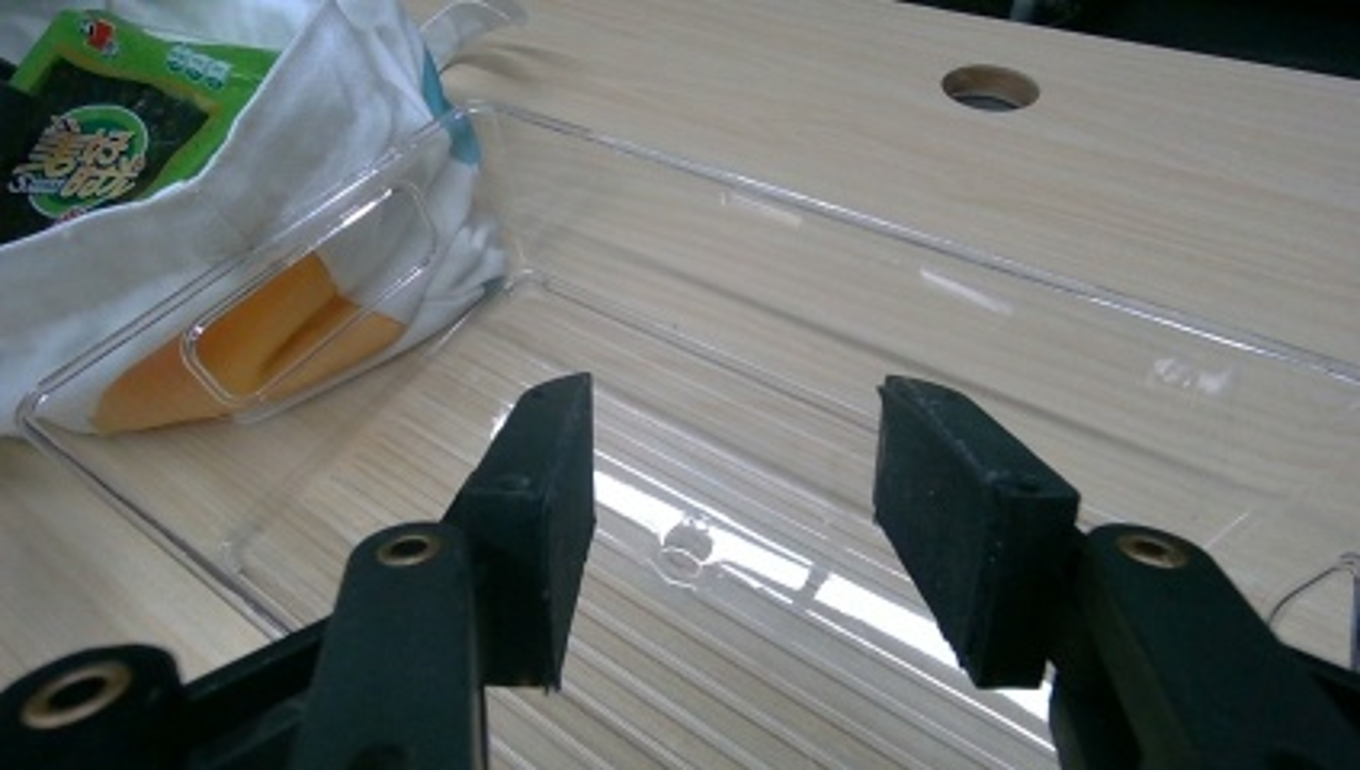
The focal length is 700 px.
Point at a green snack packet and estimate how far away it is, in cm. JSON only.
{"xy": [139, 94], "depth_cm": 27.1}
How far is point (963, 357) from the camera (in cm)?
25.1
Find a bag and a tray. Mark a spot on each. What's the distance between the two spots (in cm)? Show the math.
Bag: pixel (338, 280), depth ≈ 23.4 cm
Tray: pixel (739, 299), depth ≈ 27.7 cm
Offset in the image plane ≈ 13.8 cm
Depth offset = 27.7 - 23.4 = 4.3 cm
Straight-line distance = √(offset in the image plane² + depth offset²) = √(13.8² + 4.3²) = 14.5 cm
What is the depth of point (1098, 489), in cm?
21.5
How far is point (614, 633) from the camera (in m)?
0.195
